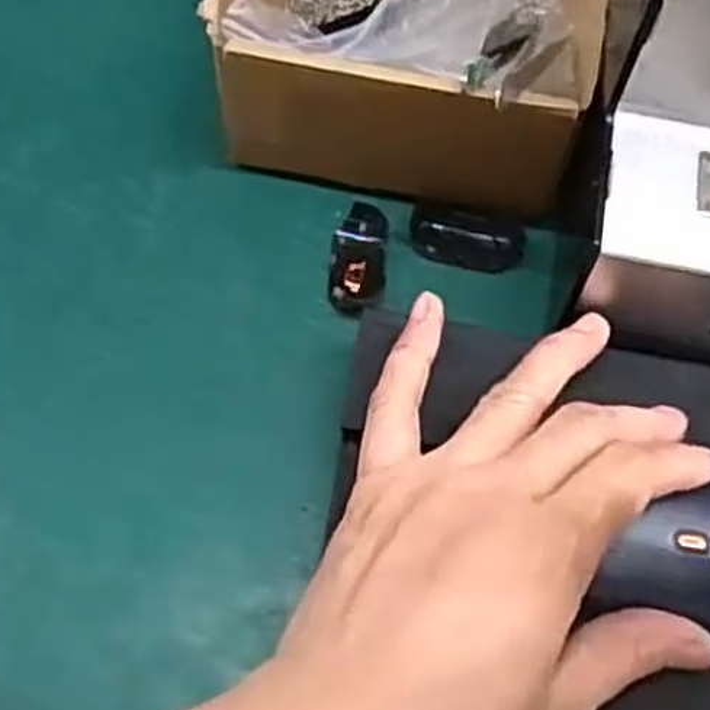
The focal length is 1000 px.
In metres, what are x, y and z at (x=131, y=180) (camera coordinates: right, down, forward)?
(-0.095, -0.074, 0.422)

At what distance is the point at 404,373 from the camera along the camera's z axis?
0.309 metres

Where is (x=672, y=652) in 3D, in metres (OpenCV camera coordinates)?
(0.089, 0.083, 0.290)

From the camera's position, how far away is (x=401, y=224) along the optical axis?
0.397 meters

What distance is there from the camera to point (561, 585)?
262mm

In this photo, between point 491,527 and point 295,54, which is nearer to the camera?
point 491,527

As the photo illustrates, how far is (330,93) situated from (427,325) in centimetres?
10.8

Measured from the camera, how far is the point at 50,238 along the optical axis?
400 mm

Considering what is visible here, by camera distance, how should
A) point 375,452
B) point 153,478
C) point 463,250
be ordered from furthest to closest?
1. point 463,250
2. point 153,478
3. point 375,452

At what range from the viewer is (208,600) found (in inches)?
13.30

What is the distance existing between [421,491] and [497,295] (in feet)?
0.384

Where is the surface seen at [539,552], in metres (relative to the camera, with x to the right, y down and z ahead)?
(0.047, 0.050, 0.264)

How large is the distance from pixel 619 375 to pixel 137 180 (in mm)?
215

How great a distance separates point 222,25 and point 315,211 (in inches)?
3.42

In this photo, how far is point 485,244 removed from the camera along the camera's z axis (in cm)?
39.6

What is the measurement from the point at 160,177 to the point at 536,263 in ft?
0.535

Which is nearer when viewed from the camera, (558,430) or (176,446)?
(558,430)

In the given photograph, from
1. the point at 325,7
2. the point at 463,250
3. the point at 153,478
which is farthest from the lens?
the point at 325,7

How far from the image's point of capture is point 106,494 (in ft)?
1.153

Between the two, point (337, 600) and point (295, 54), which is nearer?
point (337, 600)

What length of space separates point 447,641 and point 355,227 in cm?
19.1

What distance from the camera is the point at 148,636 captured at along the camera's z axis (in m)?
0.333

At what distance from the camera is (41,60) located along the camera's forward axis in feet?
1.518
